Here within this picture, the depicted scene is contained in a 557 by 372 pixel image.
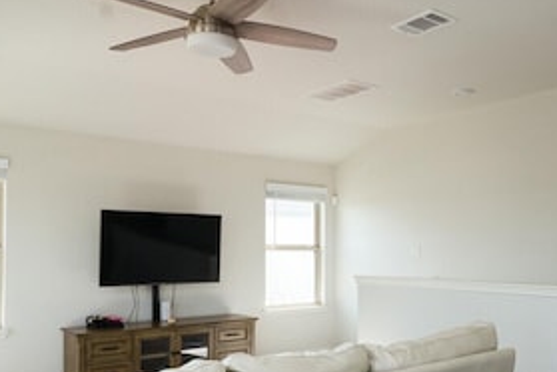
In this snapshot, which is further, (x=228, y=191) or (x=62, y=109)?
(x=228, y=191)

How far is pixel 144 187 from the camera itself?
19.0 ft

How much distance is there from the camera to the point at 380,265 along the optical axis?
6321 mm

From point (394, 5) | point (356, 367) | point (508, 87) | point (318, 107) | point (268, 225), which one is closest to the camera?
point (356, 367)

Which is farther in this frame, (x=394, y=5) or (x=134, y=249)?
(x=134, y=249)

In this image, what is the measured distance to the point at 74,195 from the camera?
5373 mm

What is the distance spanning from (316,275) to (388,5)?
4330mm

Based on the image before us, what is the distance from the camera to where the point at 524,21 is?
332 centimetres

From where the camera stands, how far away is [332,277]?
701cm

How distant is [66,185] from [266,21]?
2.78 m

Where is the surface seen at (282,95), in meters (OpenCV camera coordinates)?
(0.06, -0.76, 5.10)

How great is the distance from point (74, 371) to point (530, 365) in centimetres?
363

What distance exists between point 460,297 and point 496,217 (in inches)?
42.4

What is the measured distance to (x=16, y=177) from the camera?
511cm

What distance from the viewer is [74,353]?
4.83 m

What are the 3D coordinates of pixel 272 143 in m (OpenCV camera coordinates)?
(-0.04, -0.44, 6.31)

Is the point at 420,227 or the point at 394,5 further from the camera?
the point at 420,227

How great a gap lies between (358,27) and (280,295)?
388 centimetres

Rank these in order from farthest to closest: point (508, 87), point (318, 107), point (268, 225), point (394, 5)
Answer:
point (268, 225)
point (318, 107)
point (508, 87)
point (394, 5)

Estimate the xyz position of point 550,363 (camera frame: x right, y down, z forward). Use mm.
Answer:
(1887, 1226, 3706)

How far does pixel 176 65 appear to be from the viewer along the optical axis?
14.1 feet

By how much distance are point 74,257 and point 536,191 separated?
4.13m

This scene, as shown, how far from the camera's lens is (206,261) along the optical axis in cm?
582
